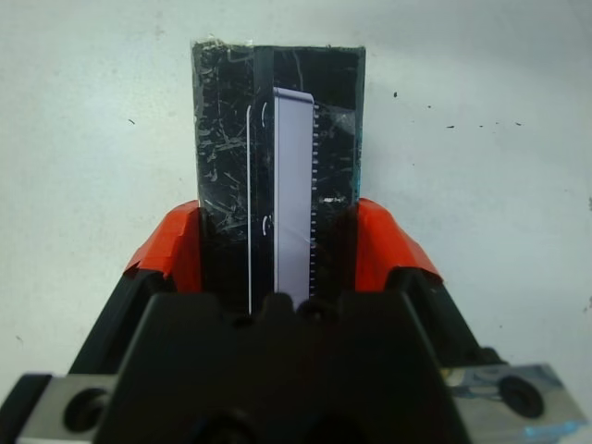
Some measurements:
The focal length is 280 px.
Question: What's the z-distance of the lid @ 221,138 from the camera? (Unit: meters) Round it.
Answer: 0.10 meters

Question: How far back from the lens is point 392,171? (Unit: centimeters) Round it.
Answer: 14 centimeters

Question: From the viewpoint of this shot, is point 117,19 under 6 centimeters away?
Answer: no

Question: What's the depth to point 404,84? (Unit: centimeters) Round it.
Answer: 14 centimeters

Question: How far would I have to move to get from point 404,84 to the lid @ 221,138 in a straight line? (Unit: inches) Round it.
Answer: 4 inches

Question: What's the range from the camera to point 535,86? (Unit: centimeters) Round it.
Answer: 15 centimeters

